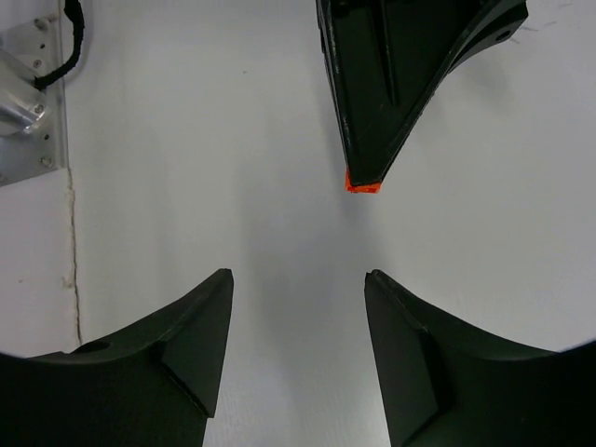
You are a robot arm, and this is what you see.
Operator: Determine whether the spot at pixel (x=178, y=314) or the spot at pixel (x=566, y=129) is closer to the camera.
Robot: spot at pixel (x=178, y=314)
Operator: Kindly provide the distance between the spot at pixel (x=200, y=132) and the spot at pixel (x=178, y=314). Give it in cm. Leave out the unit.
Robot: 30.4
Operator: Which is the closer of the two, the spot at pixel (x=192, y=262) or the spot at pixel (x=124, y=386)?
Robot: spot at pixel (x=124, y=386)
Operator: Which has the larger distance to the camera, the spot at pixel (x=200, y=132) or the spot at pixel (x=583, y=233)?
Robot: spot at pixel (x=200, y=132)
